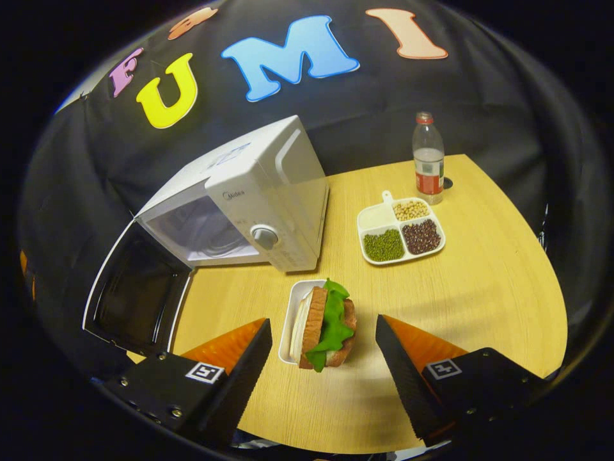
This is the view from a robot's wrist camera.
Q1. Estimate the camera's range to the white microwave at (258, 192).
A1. Roughly 24.7 cm.

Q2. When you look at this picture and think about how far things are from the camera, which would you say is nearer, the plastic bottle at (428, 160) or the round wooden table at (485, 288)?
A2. Closer: the round wooden table

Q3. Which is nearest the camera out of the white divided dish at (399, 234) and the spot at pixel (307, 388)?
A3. Pretty sure it's the spot at pixel (307, 388).

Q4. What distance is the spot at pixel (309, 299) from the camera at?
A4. The depth is 20.9 cm.

